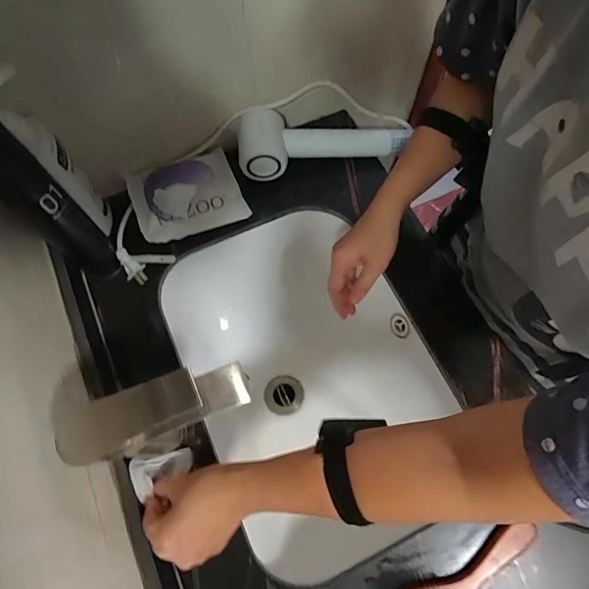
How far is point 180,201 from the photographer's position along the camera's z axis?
1.760 feet

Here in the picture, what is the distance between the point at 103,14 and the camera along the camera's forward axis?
42.4 cm

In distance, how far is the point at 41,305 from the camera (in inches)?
19.97

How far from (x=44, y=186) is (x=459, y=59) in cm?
42.6

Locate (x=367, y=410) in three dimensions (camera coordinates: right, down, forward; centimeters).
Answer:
(11.5, 18.3, 63.4)

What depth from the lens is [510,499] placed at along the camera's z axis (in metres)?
0.271

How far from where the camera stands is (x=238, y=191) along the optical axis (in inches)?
21.99

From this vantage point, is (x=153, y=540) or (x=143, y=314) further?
(x=143, y=314)

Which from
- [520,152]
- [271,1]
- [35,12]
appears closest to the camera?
[520,152]

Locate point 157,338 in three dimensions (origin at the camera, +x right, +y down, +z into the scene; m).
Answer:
(-0.206, 0.066, 0.606)

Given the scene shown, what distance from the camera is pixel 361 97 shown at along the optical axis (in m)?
0.654

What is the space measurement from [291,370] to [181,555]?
0.325 metres

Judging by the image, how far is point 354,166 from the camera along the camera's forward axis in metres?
0.605

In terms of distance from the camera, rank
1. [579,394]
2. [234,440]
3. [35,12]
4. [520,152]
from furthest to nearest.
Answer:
[234,440] → [35,12] → [520,152] → [579,394]

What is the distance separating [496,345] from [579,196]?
0.269 metres

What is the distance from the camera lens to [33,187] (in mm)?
394

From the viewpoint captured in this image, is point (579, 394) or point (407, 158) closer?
point (579, 394)

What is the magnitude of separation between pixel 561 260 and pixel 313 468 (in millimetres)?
263

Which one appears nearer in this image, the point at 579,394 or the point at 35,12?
the point at 579,394

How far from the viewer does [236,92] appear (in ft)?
1.821

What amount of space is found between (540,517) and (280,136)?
1.652 ft

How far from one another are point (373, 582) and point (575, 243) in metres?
0.385

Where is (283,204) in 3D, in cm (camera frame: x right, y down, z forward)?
(-1.6, -13.0, 58.4)
